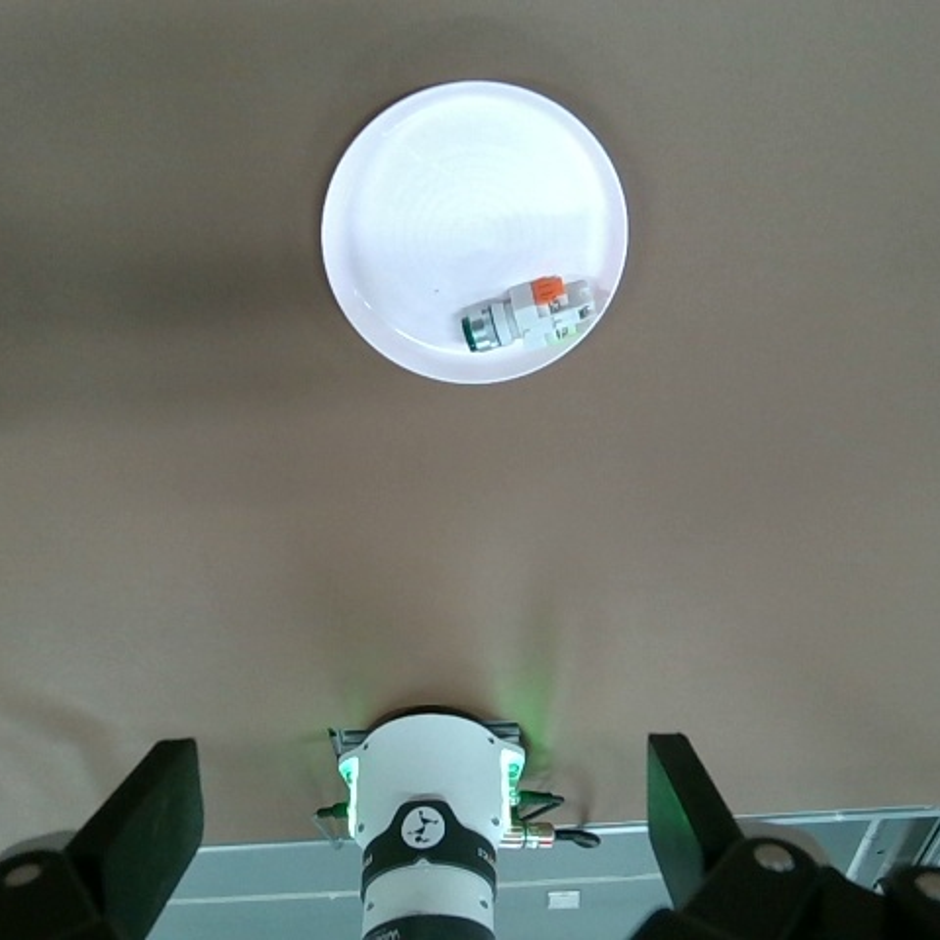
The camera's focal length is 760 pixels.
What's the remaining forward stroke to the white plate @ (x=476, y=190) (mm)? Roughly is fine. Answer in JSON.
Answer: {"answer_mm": 315}
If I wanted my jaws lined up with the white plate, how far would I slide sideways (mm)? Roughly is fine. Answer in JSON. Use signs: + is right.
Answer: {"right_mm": 15}
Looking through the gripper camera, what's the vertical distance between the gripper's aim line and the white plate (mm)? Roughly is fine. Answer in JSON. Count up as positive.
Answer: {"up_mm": 194}
